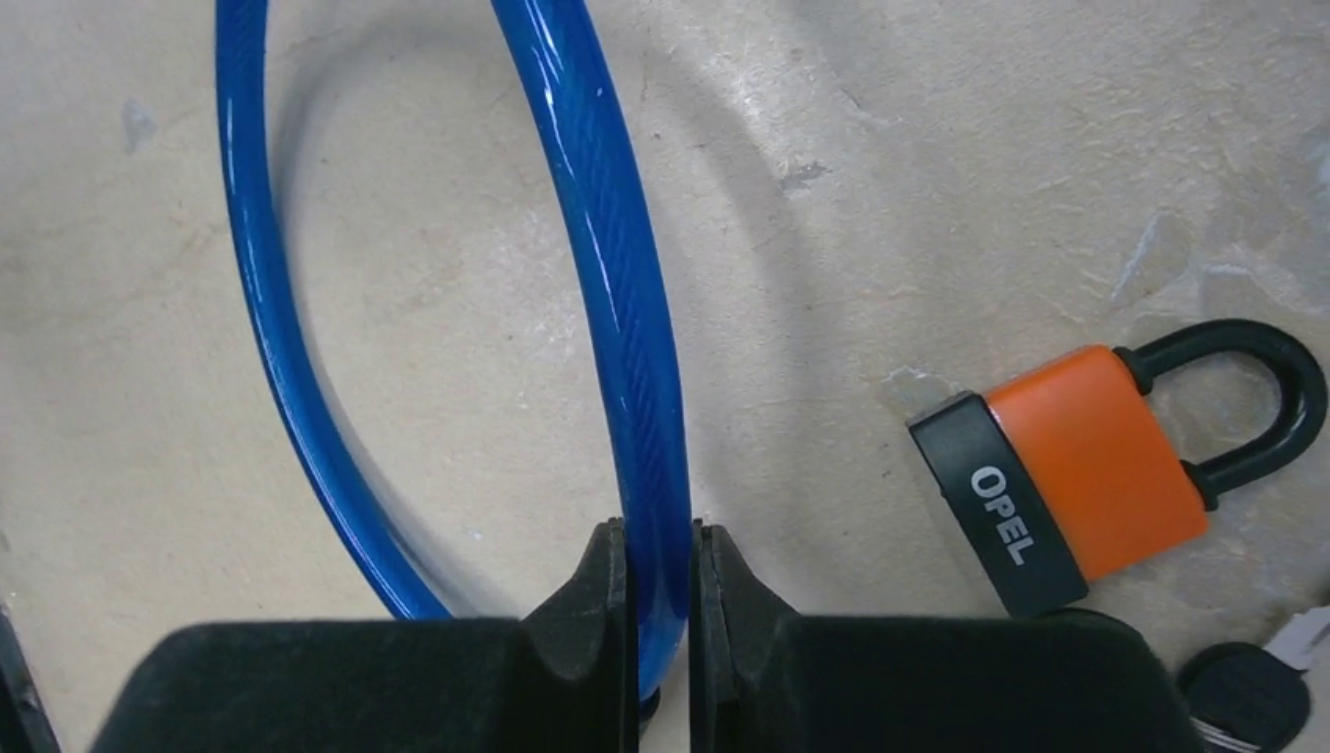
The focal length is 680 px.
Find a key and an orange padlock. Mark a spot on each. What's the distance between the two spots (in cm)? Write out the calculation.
Key: at (1263, 698), depth ≈ 13.8 cm
Orange padlock: at (1073, 493), depth ≈ 13.1 cm
Difference in the image plane ≈ 6.1 cm
Depth difference = 13.8 - 13.1 = 0.7 cm
Total distance = sqrt(difference in the image plane^2 + depth difference^2) = sqrt(6.1^2 + 0.7^2) = 6.1 cm
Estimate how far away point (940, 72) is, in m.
0.152
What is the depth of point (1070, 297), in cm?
14.8
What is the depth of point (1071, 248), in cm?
14.7
